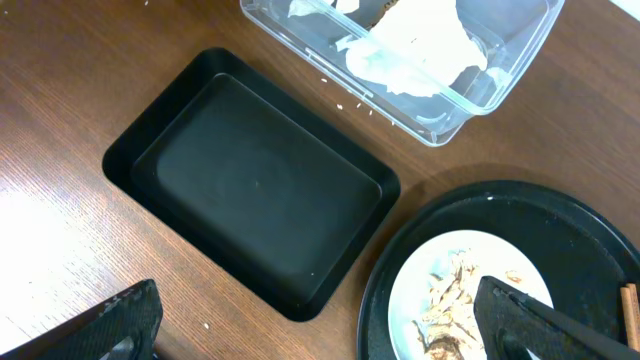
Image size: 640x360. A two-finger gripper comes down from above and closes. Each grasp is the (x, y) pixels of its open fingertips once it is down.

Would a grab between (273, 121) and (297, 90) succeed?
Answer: Yes

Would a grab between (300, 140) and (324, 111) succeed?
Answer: Yes

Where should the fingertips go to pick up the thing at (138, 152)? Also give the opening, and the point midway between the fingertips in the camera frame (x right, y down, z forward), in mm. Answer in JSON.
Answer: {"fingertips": [[299, 133], [316, 111]], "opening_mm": 35, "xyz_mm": [-16, -70, 391]}

